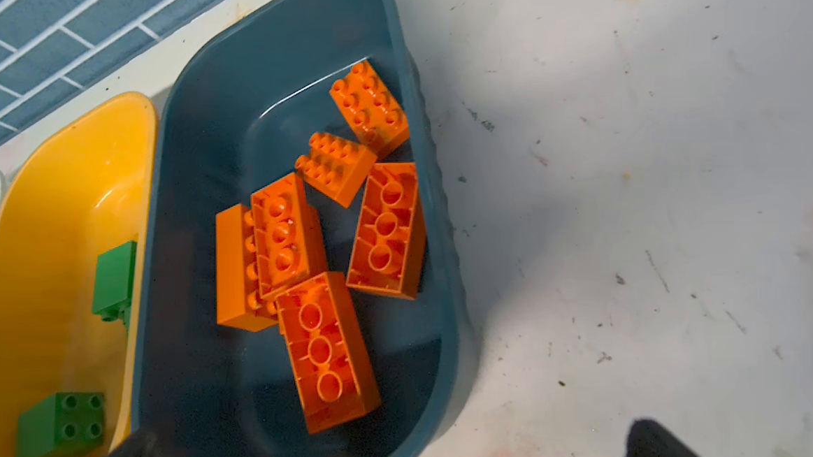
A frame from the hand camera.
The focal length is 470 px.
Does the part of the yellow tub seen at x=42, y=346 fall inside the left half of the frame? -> Yes
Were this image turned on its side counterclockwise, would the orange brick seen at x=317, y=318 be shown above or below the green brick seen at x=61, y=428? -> Above
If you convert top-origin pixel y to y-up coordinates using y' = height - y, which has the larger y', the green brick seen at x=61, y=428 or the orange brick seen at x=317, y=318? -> The orange brick
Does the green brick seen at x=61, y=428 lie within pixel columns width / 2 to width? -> No
